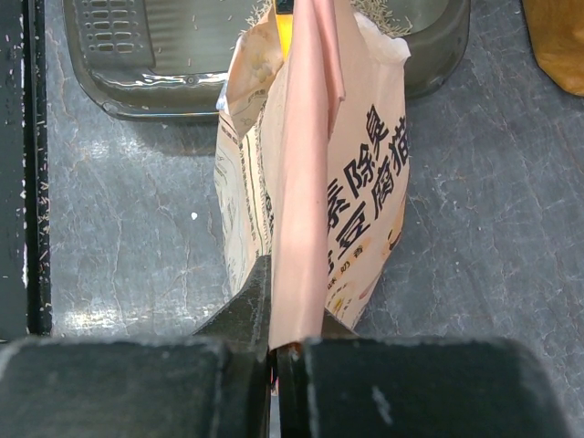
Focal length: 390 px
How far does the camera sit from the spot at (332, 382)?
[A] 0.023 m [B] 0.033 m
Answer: B
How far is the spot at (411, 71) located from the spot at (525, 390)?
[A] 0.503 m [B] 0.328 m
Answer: B
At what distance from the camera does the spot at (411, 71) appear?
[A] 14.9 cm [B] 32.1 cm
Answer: B
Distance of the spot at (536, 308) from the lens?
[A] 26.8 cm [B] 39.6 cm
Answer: B
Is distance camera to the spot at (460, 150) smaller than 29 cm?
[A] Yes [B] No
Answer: B
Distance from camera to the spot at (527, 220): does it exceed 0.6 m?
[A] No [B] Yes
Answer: A
